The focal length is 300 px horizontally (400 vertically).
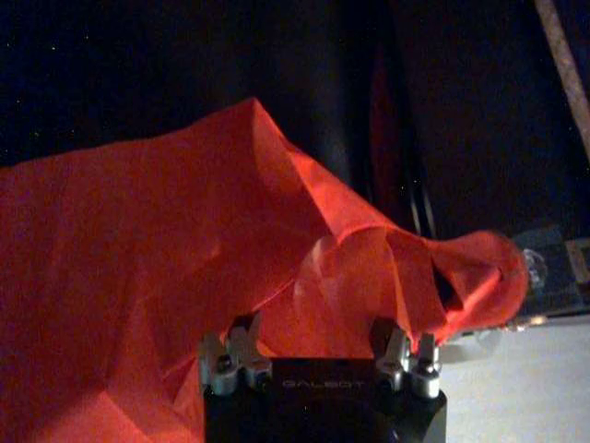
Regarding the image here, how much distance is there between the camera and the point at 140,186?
0.298m

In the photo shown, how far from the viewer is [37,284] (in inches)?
10.45

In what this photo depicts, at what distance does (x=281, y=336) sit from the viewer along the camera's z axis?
21.9 cm

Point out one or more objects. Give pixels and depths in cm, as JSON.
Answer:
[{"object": "bag", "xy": [185, 232], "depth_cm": 26.5}]

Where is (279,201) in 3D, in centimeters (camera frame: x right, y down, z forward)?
(-1.6, -1.4, 25.1)

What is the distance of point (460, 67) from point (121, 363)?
0.370 m

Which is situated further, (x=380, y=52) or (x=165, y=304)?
(x=380, y=52)

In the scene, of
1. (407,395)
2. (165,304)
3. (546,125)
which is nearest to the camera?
(407,395)

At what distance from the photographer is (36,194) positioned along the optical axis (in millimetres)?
306

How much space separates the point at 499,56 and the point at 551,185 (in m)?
0.111

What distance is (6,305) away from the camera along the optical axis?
0.262m

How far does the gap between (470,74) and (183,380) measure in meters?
0.342

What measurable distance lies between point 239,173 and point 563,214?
0.944 ft

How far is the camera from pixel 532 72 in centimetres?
29.7

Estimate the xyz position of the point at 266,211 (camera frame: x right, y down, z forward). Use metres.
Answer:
(-0.028, -0.008, 0.256)

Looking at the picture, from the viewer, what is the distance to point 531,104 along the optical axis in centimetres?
29.0

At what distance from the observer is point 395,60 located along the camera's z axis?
324 mm

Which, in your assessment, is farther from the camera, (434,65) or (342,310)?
(434,65)
